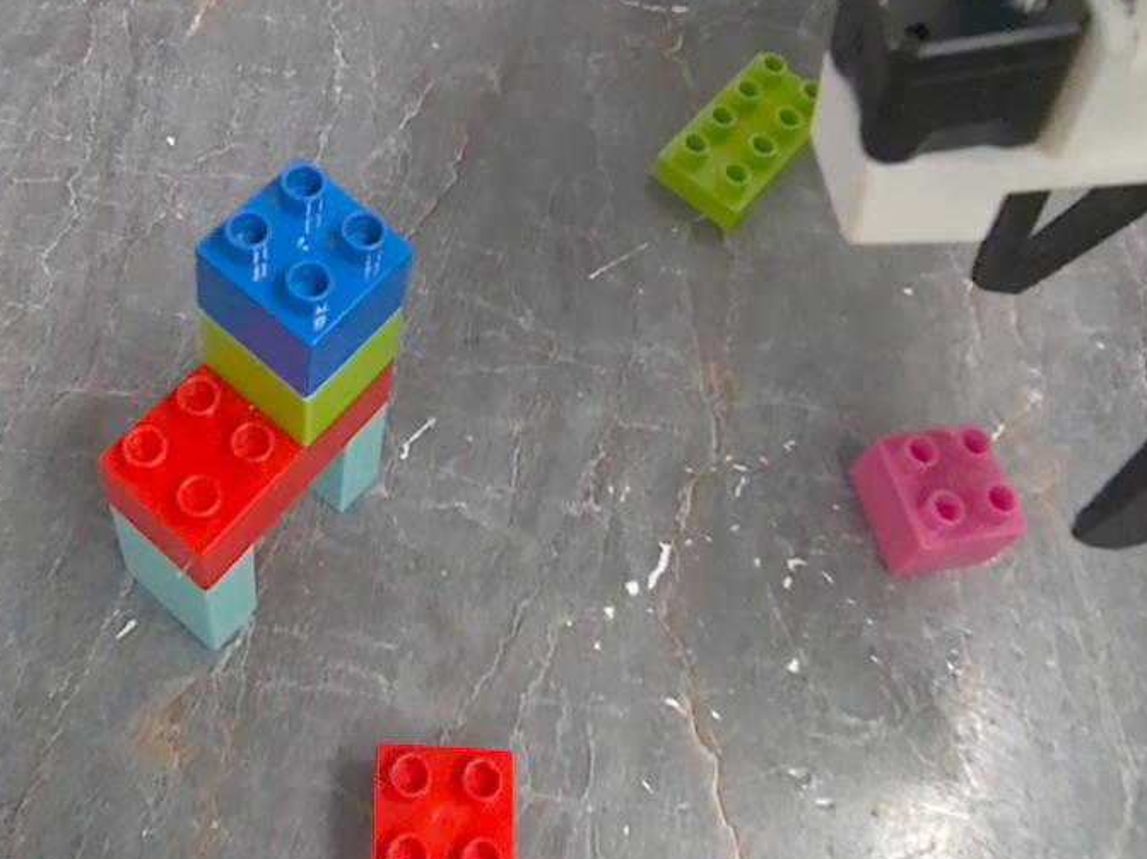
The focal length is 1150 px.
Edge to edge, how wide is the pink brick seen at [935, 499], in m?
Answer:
0.038 m
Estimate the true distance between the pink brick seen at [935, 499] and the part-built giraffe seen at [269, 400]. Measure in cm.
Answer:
18.0 cm
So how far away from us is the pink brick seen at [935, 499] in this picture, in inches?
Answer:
11.9 in
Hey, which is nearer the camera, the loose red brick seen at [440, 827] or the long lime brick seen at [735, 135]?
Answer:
The loose red brick
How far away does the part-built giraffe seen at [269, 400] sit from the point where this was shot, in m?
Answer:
0.246 m
